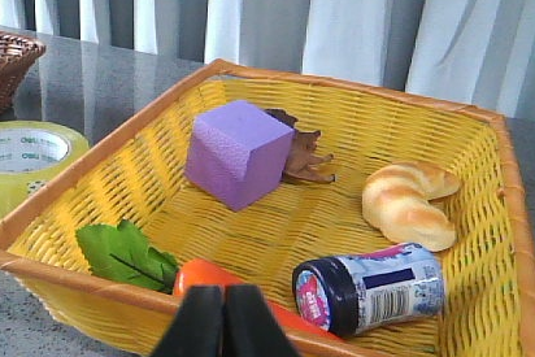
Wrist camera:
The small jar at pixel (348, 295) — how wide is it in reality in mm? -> 41mm
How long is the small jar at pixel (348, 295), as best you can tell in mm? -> 90mm
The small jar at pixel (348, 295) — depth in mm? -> 368mm
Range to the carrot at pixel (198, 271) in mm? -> 368mm
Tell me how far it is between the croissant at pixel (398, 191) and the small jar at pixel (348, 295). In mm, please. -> 146mm
